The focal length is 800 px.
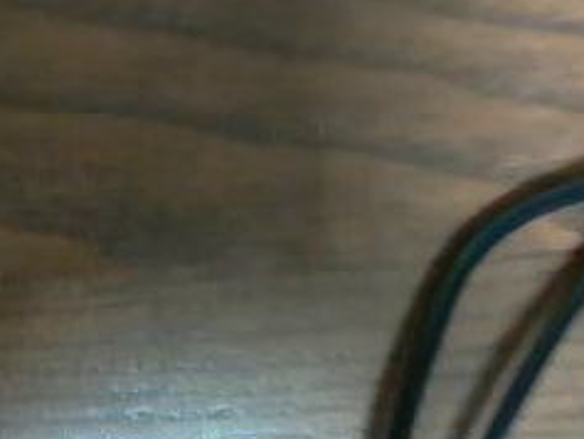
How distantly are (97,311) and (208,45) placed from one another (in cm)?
4.6

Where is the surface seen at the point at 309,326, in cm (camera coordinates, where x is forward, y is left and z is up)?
(13.6, -0.3, -1.8)

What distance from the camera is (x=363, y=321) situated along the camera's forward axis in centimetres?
13.9

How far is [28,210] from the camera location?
12.3cm

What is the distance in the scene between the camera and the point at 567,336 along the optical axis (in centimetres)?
14.9

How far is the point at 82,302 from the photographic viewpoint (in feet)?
0.41

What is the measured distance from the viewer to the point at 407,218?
140mm

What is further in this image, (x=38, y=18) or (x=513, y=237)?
(x=513, y=237)

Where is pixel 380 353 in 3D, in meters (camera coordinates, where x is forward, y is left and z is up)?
(0.140, -0.015, -0.023)

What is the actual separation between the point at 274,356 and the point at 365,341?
0.02 metres

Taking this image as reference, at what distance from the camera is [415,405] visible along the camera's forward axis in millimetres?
140

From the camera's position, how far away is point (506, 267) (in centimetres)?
14.5

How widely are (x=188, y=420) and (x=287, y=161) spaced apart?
46 mm

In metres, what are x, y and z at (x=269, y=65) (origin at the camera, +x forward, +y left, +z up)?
(0.132, 0.004, 0.025)

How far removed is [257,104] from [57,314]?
0.05 m

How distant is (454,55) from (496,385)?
59mm

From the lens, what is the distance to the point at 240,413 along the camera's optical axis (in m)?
0.13

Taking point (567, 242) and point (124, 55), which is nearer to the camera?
point (124, 55)

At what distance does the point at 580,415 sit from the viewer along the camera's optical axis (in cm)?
15.1
